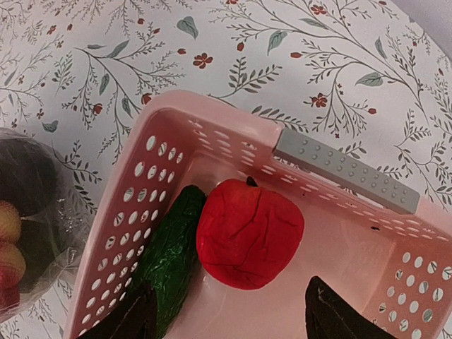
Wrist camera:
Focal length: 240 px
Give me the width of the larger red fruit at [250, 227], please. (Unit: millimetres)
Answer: That'd be about 56 millimetres.
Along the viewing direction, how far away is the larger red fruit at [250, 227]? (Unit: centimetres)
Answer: That's 11.6 centimetres.
